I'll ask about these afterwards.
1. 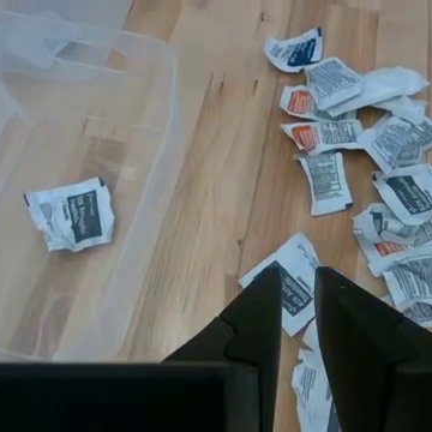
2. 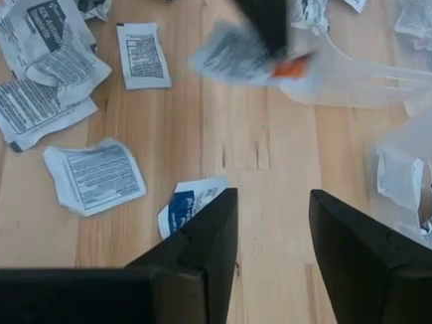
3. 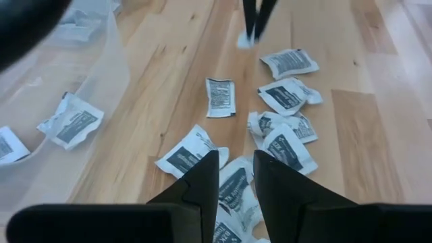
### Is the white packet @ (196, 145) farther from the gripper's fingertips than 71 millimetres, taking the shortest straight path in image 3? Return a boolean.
True

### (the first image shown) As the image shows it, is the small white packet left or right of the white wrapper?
Left

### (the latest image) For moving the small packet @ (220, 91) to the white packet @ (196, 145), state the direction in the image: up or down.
Down

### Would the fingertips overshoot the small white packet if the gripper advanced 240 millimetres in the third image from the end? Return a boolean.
True

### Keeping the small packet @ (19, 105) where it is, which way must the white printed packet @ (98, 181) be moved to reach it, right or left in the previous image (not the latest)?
Left

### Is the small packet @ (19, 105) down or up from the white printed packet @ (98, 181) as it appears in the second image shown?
Up

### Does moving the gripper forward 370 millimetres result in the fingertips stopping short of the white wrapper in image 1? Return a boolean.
False

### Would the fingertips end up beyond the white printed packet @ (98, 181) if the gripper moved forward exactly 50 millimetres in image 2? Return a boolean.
False

